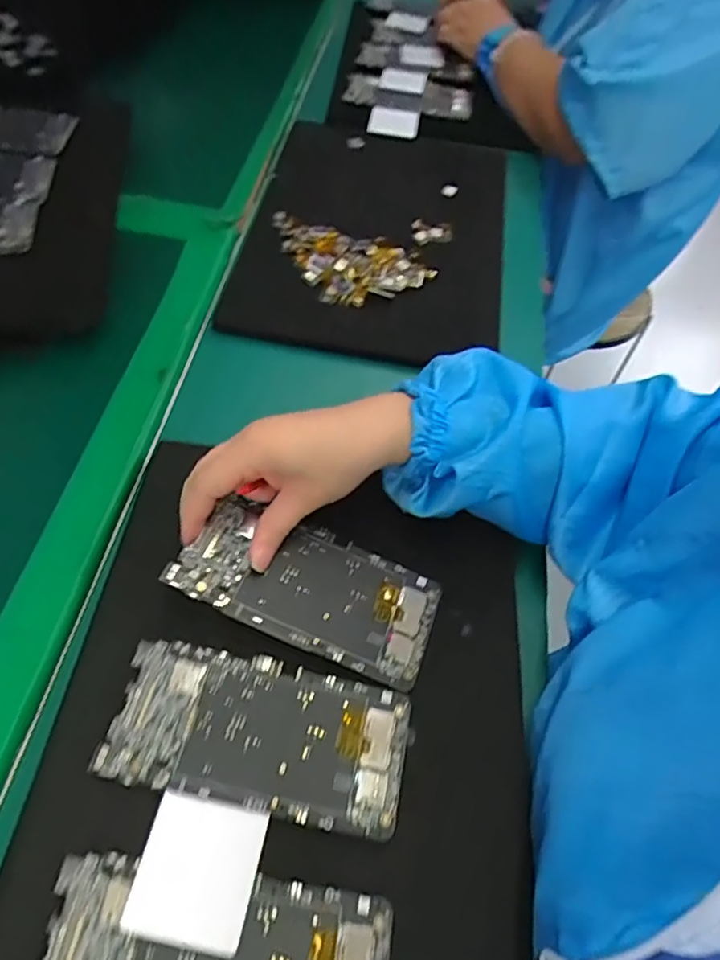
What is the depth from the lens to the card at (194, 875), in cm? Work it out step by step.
Edge pixels: (212, 801), (175, 947)
Actual span across the view: about 7.2 cm
Span in pixels = sqrt((212 - 175)^2 + (947 - 801)^2) = 151 px
Focal length: about 600 px
Depth = focal length * actual span / span in pixels = 600 * 7.2 / 151 = 28.6 cm
